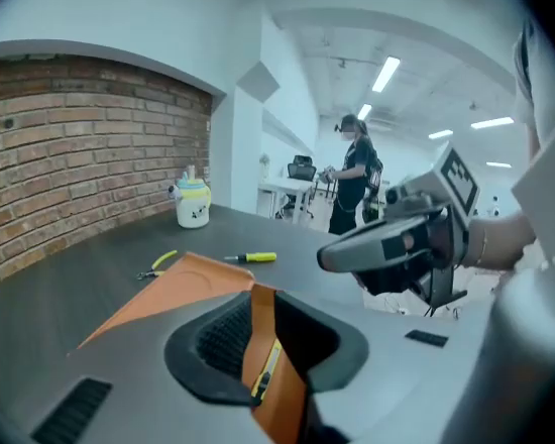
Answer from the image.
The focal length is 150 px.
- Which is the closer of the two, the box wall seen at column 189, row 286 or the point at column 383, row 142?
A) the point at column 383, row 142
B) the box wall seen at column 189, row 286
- B) the box wall seen at column 189, row 286
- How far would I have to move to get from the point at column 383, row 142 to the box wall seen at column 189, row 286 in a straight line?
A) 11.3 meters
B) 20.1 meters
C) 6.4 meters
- C) 6.4 meters
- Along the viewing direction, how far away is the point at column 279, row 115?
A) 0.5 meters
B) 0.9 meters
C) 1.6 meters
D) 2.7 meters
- C) 1.6 meters
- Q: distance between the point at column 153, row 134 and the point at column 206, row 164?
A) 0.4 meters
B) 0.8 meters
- A) 0.4 meters
